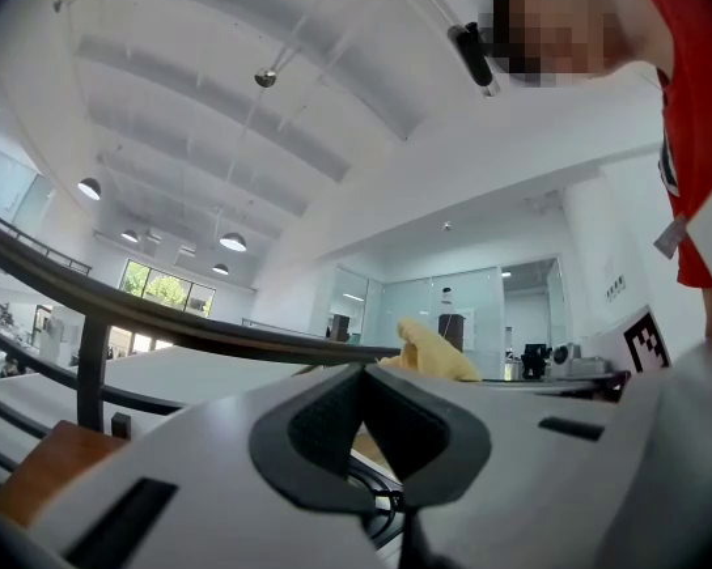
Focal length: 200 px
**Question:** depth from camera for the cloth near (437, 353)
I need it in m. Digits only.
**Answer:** 0.12

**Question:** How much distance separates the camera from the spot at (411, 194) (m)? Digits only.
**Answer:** 2.00

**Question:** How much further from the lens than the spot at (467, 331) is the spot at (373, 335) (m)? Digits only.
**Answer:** 1.40

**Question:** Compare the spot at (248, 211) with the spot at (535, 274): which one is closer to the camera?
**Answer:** spot at (535, 274)

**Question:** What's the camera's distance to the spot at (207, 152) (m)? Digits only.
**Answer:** 2.85

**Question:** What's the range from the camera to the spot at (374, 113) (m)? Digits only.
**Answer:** 2.01

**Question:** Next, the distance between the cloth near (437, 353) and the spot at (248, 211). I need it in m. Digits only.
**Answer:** 5.45

